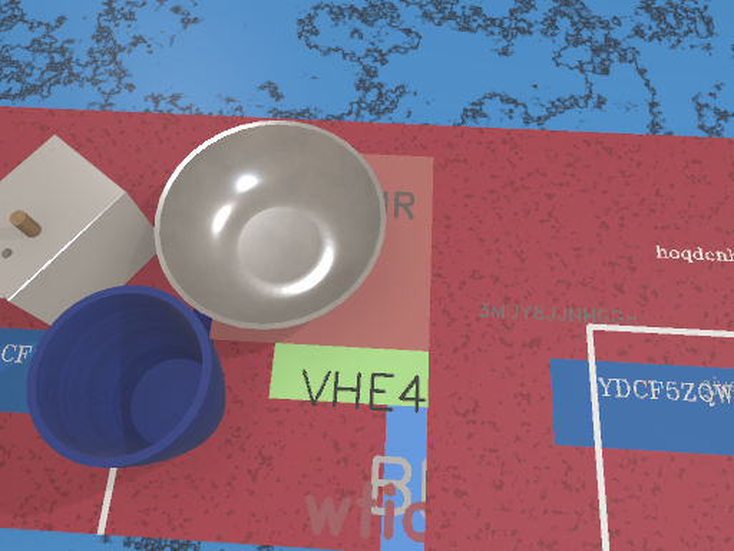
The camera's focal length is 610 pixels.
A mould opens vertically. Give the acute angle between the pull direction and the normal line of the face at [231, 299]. 42°.
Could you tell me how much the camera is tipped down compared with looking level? 69°.
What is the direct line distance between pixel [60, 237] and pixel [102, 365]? 7.0 centimeters.
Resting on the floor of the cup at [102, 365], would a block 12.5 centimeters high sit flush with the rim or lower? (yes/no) No.
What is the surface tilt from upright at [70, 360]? 6°.
